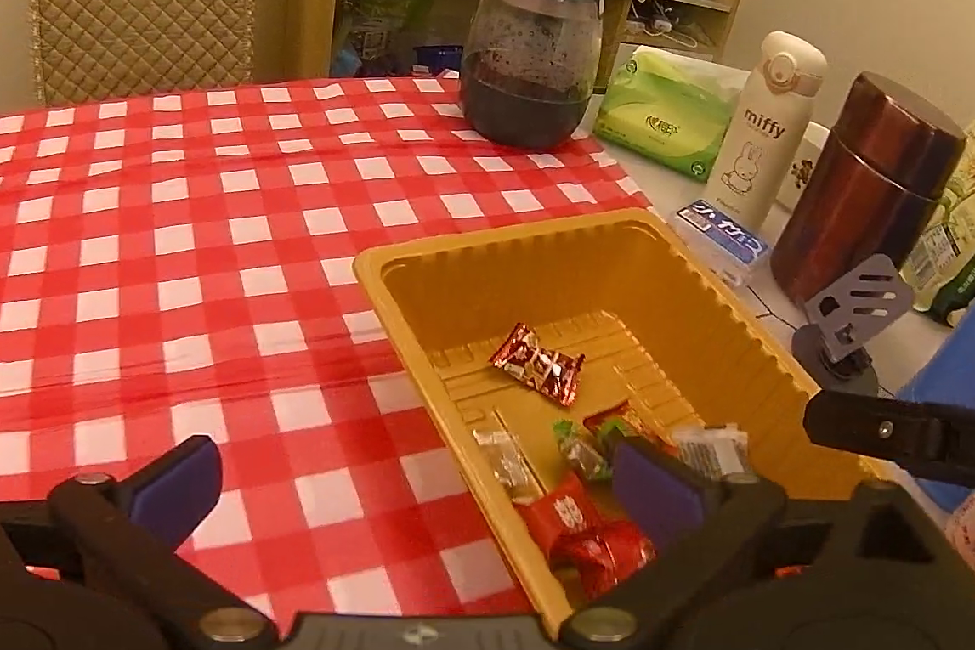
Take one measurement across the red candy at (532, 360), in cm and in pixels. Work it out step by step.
Real span: about 5.0 cm
Edge pixels: (501, 345), (577, 383)
Apparent span = sqrt((577 - 501)^2 + (383 - 345)^2) = 85 px
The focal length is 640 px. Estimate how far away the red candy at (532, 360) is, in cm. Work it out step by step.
Distance from the camera = focal length * real span / apparent span = 640 * 5.0 / 85 = 37.6 cm
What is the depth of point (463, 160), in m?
0.545
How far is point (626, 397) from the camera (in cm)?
36.9
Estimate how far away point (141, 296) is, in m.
0.375
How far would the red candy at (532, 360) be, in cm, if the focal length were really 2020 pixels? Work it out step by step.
Distance from the camera = focal length * real span / apparent span = 2020 * 5.0 / 85 = 118.8 cm
